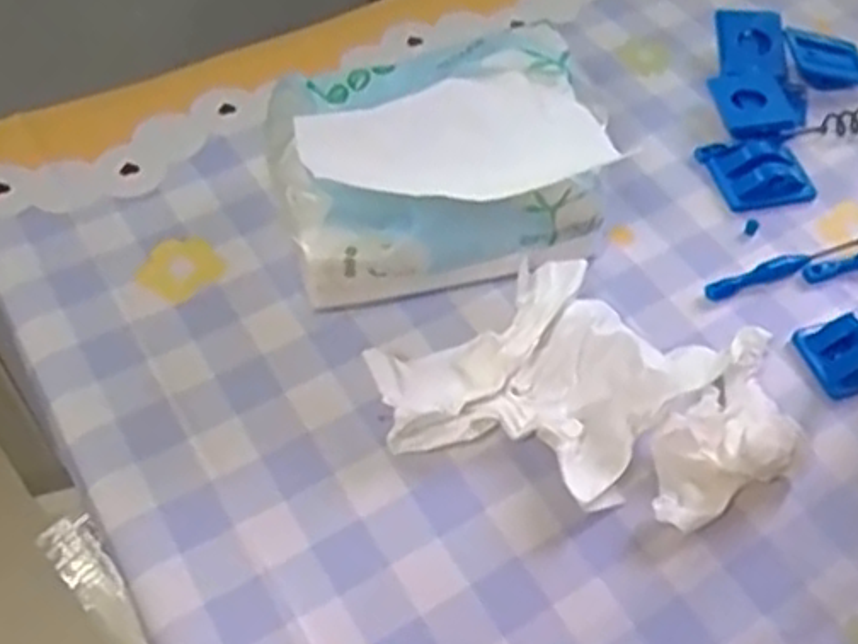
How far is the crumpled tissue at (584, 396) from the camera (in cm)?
39.6
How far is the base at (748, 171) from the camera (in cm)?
49.1
